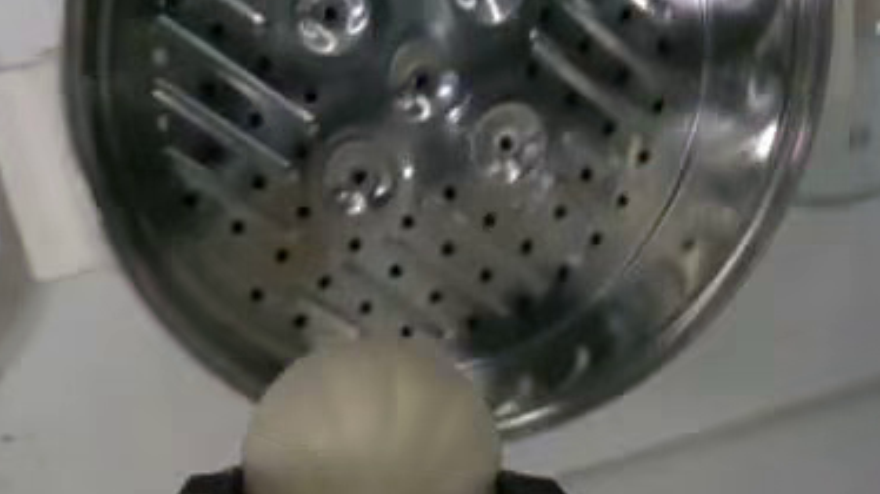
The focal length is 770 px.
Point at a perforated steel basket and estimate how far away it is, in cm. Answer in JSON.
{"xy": [514, 83], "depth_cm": 36.2}
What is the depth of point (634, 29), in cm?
36.1
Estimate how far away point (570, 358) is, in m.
0.349
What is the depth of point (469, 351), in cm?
38.5
